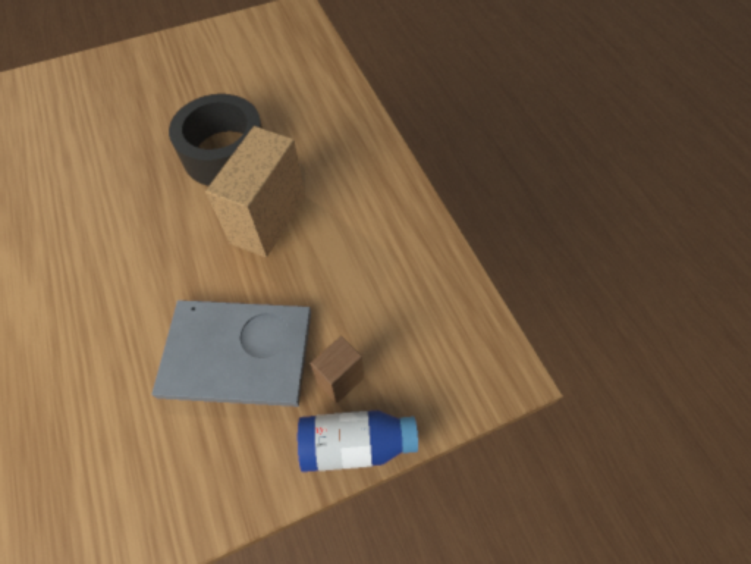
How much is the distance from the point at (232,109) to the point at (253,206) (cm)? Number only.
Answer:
19.6
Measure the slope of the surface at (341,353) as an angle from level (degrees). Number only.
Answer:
0
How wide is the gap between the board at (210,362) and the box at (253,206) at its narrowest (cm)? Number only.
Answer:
6.3
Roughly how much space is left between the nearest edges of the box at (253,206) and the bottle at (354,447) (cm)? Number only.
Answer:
18.8
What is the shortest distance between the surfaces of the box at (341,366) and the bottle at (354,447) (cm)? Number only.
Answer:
1.5
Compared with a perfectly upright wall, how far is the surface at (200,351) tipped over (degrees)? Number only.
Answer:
90
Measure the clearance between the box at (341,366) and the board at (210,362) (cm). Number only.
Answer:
1.6
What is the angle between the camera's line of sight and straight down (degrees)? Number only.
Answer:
28
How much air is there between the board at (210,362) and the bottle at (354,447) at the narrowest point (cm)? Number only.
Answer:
1.8
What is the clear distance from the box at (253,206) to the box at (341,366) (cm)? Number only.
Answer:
14.9
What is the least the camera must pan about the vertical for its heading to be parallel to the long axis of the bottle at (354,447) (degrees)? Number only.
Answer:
85
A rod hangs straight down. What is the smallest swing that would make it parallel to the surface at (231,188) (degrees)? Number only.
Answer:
90
